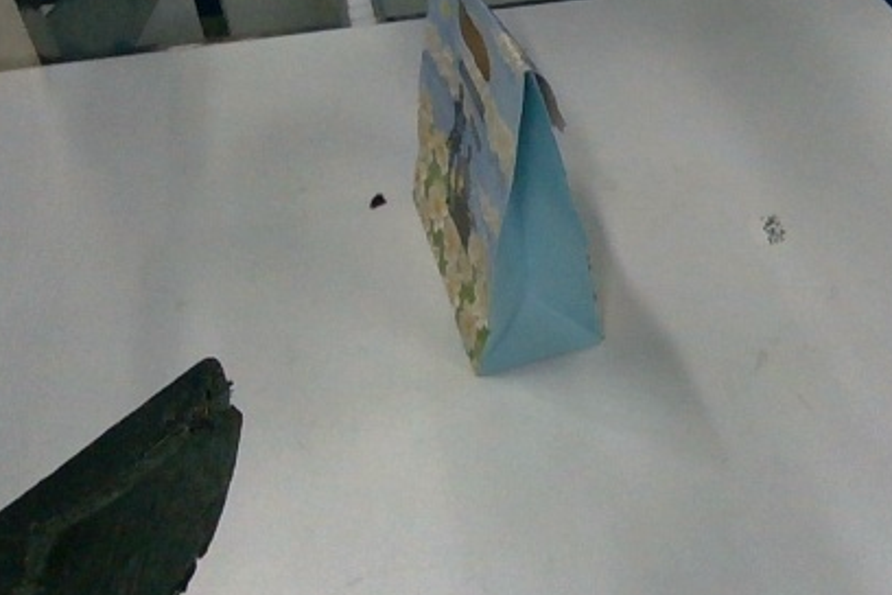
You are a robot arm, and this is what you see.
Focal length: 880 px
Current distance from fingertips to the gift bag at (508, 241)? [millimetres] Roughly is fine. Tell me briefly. About 223 mm.
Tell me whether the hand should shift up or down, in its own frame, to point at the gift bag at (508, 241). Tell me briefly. The gripper should go down.
